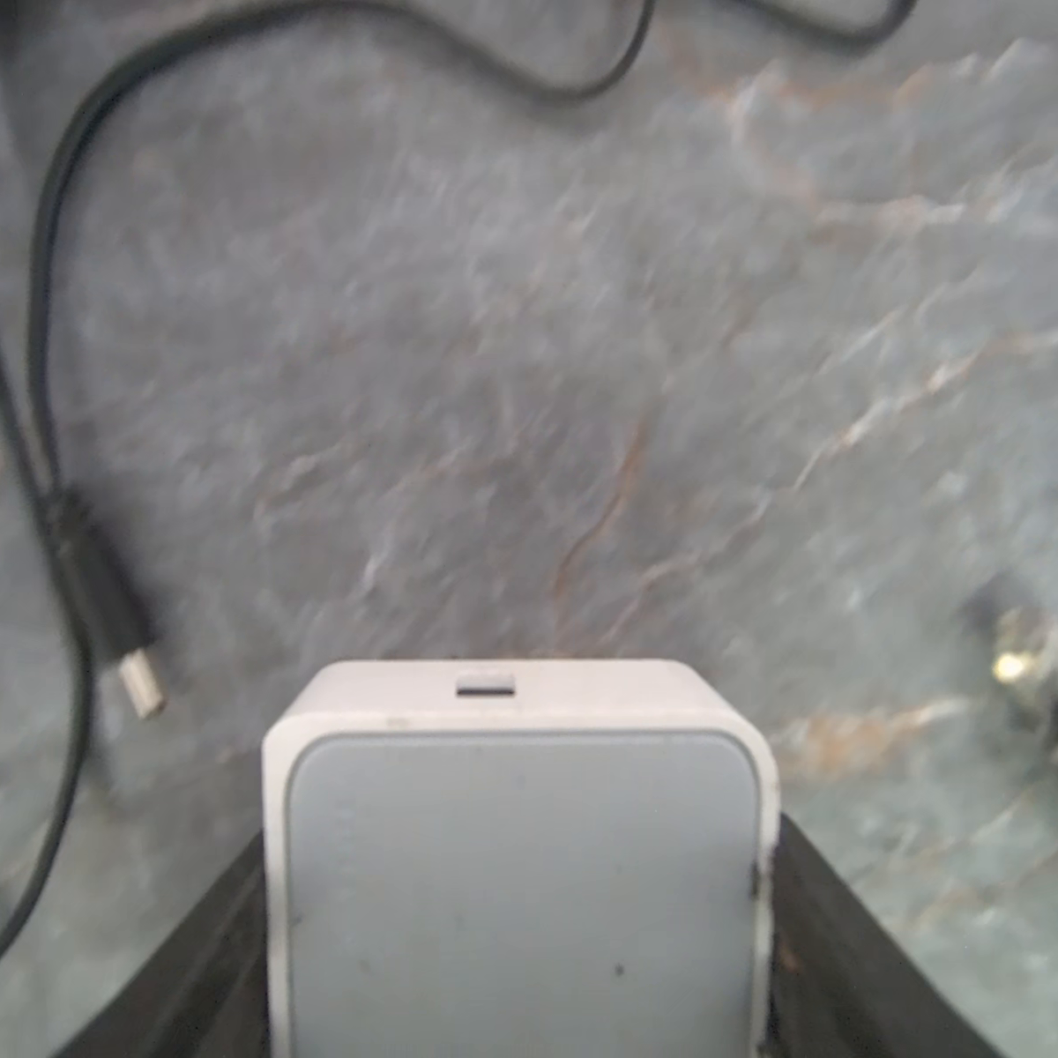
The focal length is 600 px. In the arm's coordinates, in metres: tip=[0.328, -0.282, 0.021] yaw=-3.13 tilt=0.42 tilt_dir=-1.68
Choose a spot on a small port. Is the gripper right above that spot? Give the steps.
Small port: at (488, 685)
Going straight down, the gripper lands at: (503, 864)
Error right in the image ≈ -0.002 m
Error up in the image ≈ 0.029 m
Image right, in the arm's axes = (cos(yaw), sin(yaw)) = (cos(-3.13), sin(-3.13)) = (-1.000, -0.012)
Image up, in the arm's axes = (-sin(yaw), cos(yaw)) = (0.012, -1.000)
Move = error right × image right + error up × image up = -0.002 × (-1.000, -0.012) + 0.029 × (0.012, -1.000) = (0.002, -0.029) m
New position = tip + move = (0.328, -0.282) + (0.002, -0.029) = (0.330, -0.311) m
Length of the move = √(0.002² + (-0.029)²) = 0.029 m
Lined up (within 0.02 m)? 0.029 ≥ 0.02, so no
